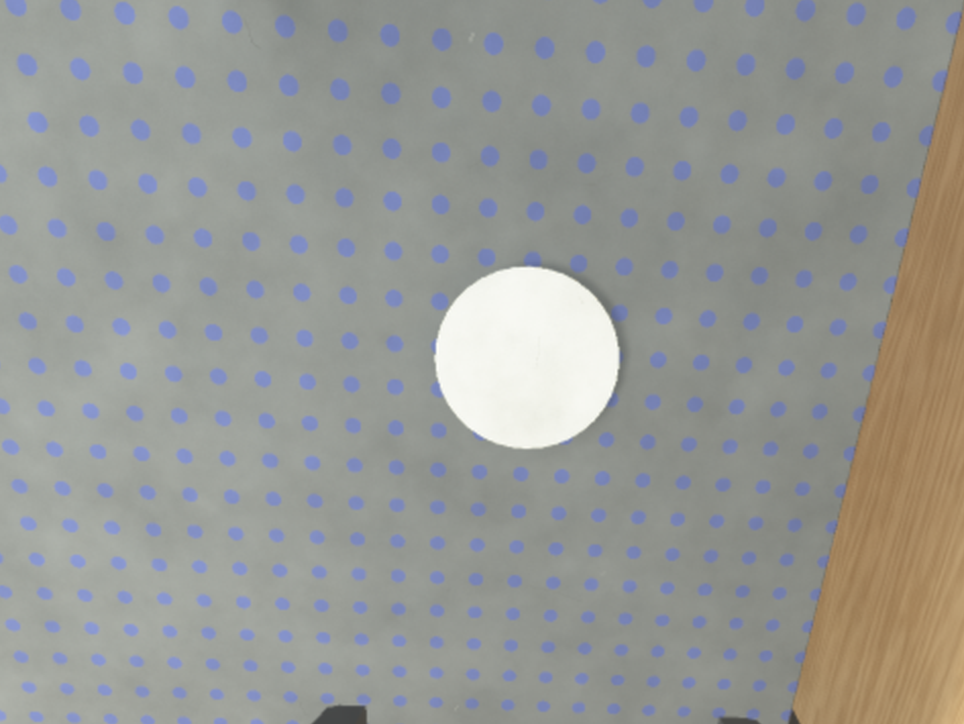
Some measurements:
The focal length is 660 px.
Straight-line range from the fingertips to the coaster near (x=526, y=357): 10.7 inches.
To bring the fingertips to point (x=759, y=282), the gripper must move 4.3 inches to the right, 1.9 inches up and 11.0 inches forward.
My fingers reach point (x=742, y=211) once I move 3.8 inches to the right, 3.3 inches up and 10.9 inches forward.
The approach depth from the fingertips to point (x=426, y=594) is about 10.9 inches.
